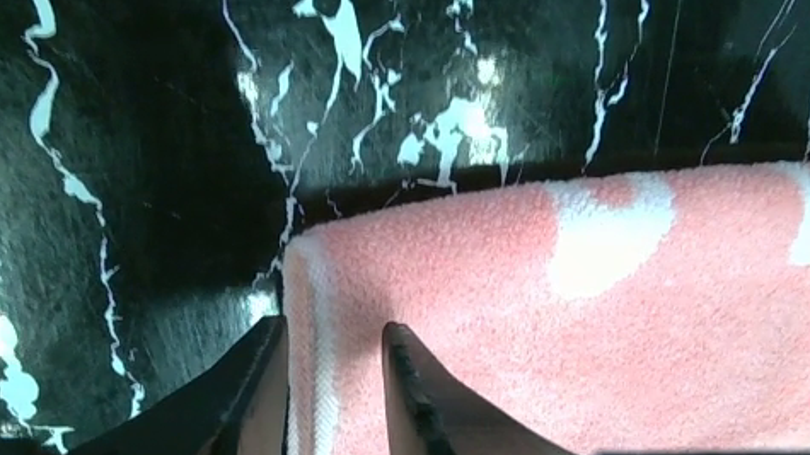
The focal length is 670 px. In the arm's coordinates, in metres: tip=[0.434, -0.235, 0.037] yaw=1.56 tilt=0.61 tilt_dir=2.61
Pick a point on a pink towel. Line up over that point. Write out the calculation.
Pink towel: at (700, 309)
Spot straight below the gripper: (330, 330)
Error right in the image ≈ 0.116 m
Error up in the image ≈ -0.013 m (measured in the arm's xy plane; from this camera angle, the point appears above the landing spot)
Image right, in the arm's axes = (cos(yaw), sin(yaw)) = (cos(1.56), sin(1.56)) = (0.011, 1.000)
Image up, in the arm's axes = (-sin(yaw), cos(yaw)) = (-1.000, 0.011)
Move = error right × image right + error up × image up = 0.116 × (0.011, 1.000) + (-0.013) × (-1.000, 0.011) = (0.014, 0.116) m
Goal = tip + move = (0.434, -0.235) + (0.014, 0.116) = (0.448, -0.119) m
Length of the move = √(0.014² + 0.116²) = 0.117 m
Already lined up (within 0.02 m)? 0.117 ≥ 0.02, so no
